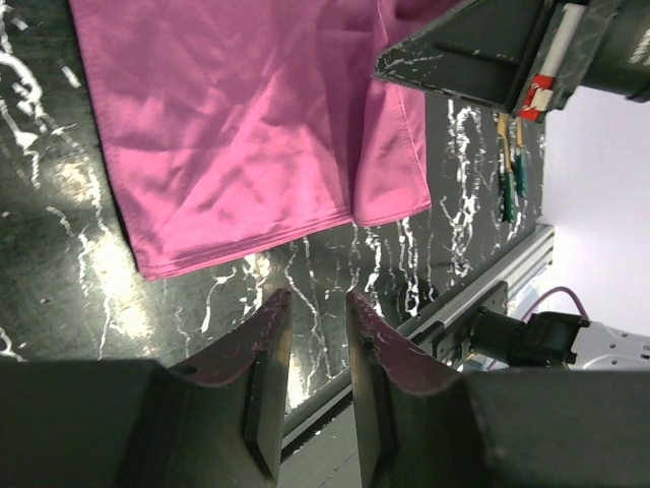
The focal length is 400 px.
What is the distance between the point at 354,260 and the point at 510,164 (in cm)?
32.5

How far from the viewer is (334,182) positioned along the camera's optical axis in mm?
339

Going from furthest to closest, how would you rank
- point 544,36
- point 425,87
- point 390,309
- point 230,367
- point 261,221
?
1. point 390,309
2. point 261,221
3. point 425,87
4. point 544,36
5. point 230,367

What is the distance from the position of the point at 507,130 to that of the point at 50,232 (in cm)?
54.0

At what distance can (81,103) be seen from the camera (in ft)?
0.69

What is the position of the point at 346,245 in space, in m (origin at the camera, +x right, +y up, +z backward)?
(0.019, 0.002, -0.369)

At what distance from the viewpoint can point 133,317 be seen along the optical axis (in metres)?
0.25

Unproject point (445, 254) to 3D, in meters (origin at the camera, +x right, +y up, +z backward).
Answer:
(0.147, -0.009, -0.491)

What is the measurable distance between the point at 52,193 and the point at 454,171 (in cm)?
40.3

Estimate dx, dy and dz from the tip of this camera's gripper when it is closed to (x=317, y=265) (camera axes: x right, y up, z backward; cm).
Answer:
(-0.6, 0.3, -19.9)

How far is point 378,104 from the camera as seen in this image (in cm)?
34.4

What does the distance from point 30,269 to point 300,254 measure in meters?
0.18

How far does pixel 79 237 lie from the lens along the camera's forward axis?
0.22 metres

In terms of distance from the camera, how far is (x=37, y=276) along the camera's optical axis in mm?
209

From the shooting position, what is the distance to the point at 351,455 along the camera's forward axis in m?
0.43

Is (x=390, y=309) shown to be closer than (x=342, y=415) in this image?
No

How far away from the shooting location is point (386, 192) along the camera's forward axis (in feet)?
1.23

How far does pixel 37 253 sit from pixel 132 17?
0.14 metres

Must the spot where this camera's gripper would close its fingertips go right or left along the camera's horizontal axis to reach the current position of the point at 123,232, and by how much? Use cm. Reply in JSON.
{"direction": "left", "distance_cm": 11.9}

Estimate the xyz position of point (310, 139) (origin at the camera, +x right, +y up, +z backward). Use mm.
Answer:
(-13, 86, -314)

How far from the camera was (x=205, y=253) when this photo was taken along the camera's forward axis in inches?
10.71

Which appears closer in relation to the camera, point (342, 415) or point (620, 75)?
point (620, 75)

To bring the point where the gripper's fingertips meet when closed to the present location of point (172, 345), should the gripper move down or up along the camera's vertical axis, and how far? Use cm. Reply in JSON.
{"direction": "down", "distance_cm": 4.7}

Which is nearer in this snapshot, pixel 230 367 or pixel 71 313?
pixel 230 367

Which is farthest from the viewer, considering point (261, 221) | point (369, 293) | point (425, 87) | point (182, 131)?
point (369, 293)

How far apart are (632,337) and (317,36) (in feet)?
1.41

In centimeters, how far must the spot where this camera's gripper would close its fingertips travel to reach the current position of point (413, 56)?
15.0
